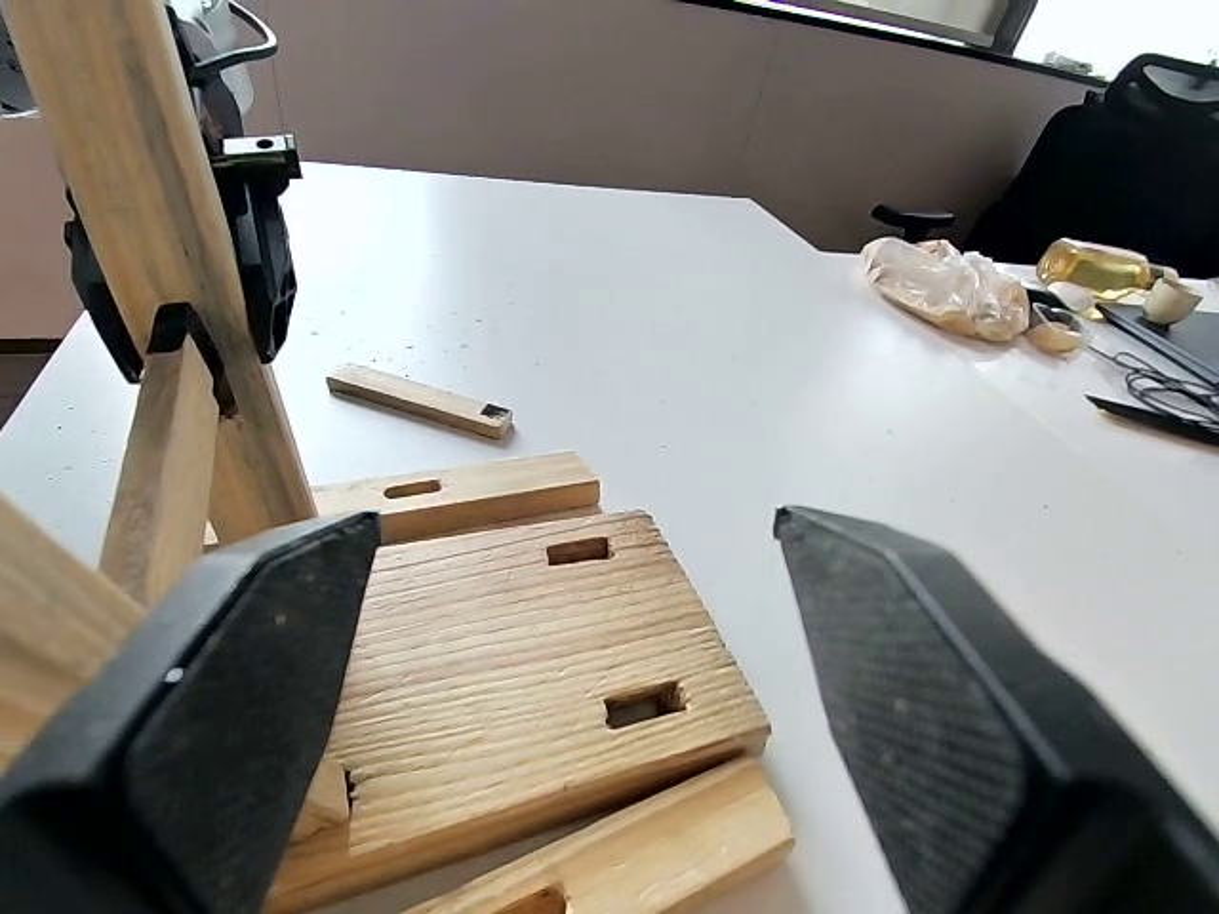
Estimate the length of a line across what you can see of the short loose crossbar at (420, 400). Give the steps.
Physical size ≈ 13.1 cm
Edges: (331, 375), (514, 428)
Apparent size = √((514 - 331)² + (428 - 375)²) = 191 px
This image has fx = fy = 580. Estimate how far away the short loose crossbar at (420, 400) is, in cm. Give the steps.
Distance from the camera = focal length · physical size / apparent size = 580 · 13.1 / 191 = 39.8 cm
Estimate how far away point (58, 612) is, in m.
0.090
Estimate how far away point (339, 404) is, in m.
0.388
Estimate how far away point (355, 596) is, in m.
0.093
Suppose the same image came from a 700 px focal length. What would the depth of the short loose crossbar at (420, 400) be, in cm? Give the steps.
Distance from the camera = focal length · physical size / apparent size = 700 · 13.1 / 191 = 48.0 cm
